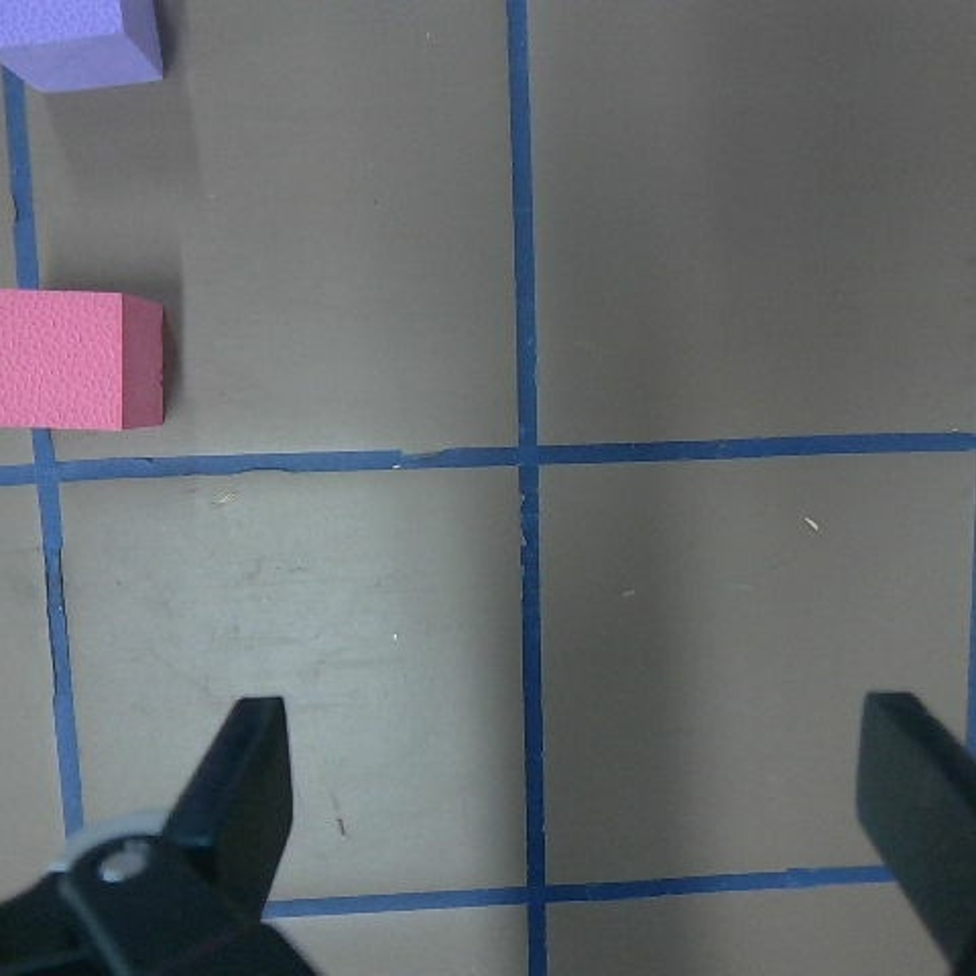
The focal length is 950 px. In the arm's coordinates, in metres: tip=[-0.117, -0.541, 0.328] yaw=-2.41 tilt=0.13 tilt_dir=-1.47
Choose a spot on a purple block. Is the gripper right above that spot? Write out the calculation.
Purple block: at (70, 39)
Spot straight below the gripper: (493, 497)
Gap right in the image ≈ -0.175 m
Gap up in the image ≈ 0.200 m
Image right, in the arm's axes = (cos(yaw), sin(yaw)) = (cos(-2.41), sin(-2.41)) = (-0.744, -0.668)
Image up, in the arm's axes = (-sin(yaw), cos(yaw)) = (0.668, -0.744)
Move = gap right · image right + gap up · image up = -0.175 · (-0.744, -0.668) + 0.200 · (0.668, -0.744) = (0.264, -0.032) m
Target = tip + move = (-0.117, -0.541) + (0.264, -0.032) = (0.147, -0.573) m
Length of the move = √(0.264² + (-0.032)²) = 0.266 m
Lined up (within 0.02 m)? 0.266 ≥ 0.02, so no
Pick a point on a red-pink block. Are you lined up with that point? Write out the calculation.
Red-pink block: at (70, 358)
Spot straight below the gripper: (493, 497)
Gap right in the image ≈ -0.184 m
Gap up in the image ≈ 0.069 m
Image right, in the arm's axes = (cos(yaw), sin(yaw)) = (cos(-2.41), sin(-2.41)) = (-0.744, -0.668)
Image up, in the arm's axes = (-sin(yaw), cos(yaw)) = (0.668, -0.744)
Move = gap right · image right + gap up · image up = -0.184 · (-0.744, -0.668) + 0.069 · (0.668, -0.744) = (0.183, 0.072) m
Target = tip + move = (-0.117, -0.541) + (0.183, 0.072) = (0.066, -0.469) m
Length of the move = √(0.183² + 0.072²) = 0.197 m
Lined up (within 0.02 m)? 0.197 ≥ 0.02, so no
